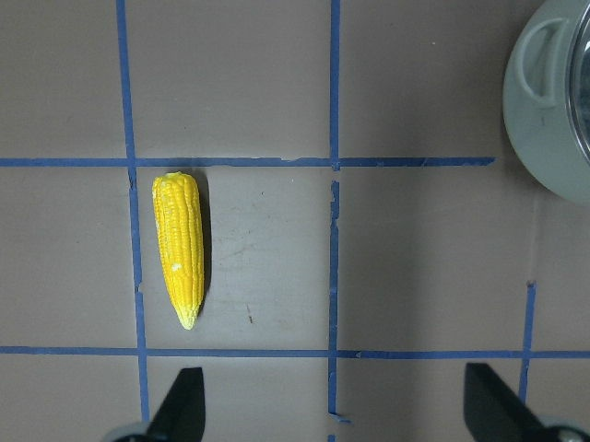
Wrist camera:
Query: Can you tell how far the point at (126, 381) is from the camera (millimeters)?
Result: 543 mm
Query: what is distance of the point at (363, 135) to the camera
I need it in millimeters.
Result: 487 mm
Query: What is the depth value of the point at (446, 337) (millimeters)?
Result: 525 mm
Query: More than 720 mm between the camera and the point at (381, 210)? Return a boolean.
Result: false
